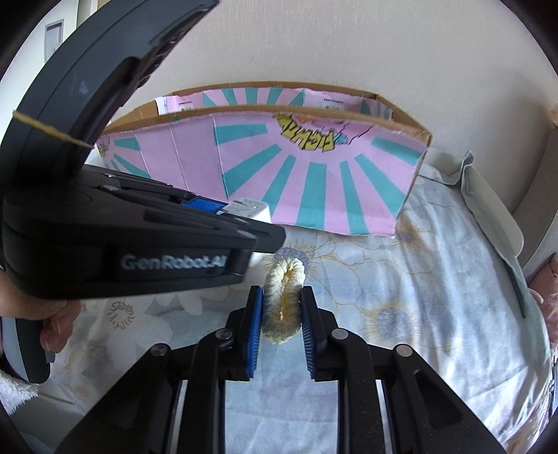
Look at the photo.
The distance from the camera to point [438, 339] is 11 cm.
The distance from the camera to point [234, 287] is 15 cm.
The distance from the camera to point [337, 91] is 22 cm.
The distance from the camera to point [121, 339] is 11 cm.
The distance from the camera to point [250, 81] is 24 cm.
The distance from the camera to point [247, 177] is 16 cm.
